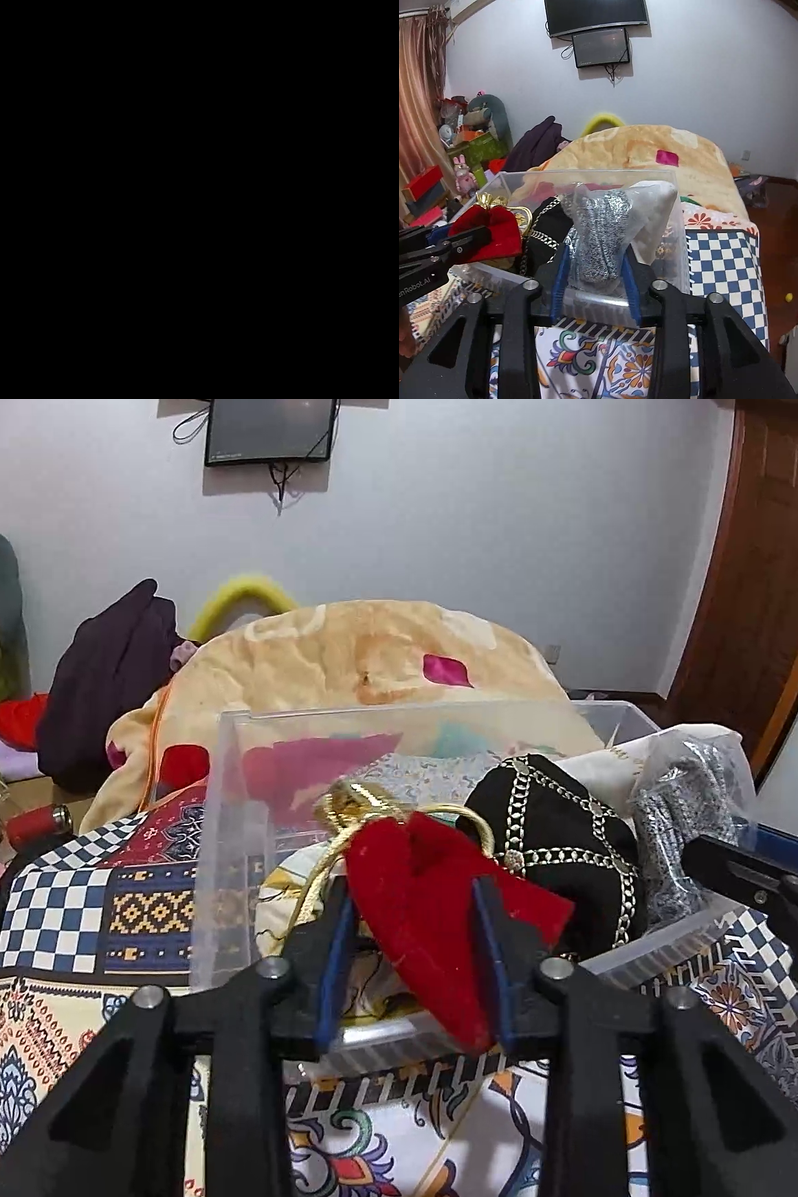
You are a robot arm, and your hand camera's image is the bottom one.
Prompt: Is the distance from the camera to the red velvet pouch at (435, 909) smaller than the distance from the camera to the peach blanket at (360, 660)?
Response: Yes

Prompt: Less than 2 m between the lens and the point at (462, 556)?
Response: Yes

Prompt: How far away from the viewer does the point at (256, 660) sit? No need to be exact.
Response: Around 65 cm

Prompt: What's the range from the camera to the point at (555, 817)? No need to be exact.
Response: Around 17 cm

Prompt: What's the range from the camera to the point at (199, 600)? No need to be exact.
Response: Around 122 cm

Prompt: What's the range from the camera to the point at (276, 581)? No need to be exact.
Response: Around 126 cm

